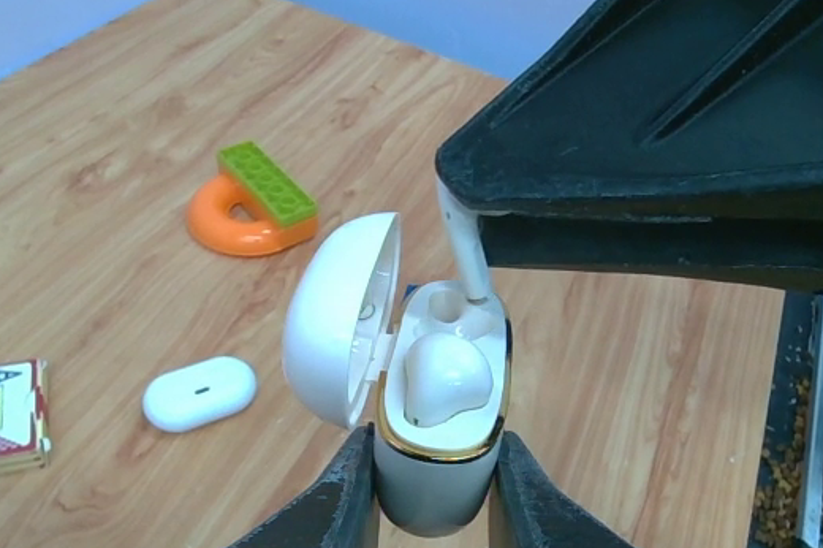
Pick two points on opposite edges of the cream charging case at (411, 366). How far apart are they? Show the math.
Physical span ≈ 4.9 cm
Edges: (320, 245), (491, 472)
Apparent span = sqrt((491 - 320)^2 + (472 - 245)^2) = 284 px
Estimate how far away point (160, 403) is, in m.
0.41
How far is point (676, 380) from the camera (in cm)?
50.3
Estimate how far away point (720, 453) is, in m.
0.47
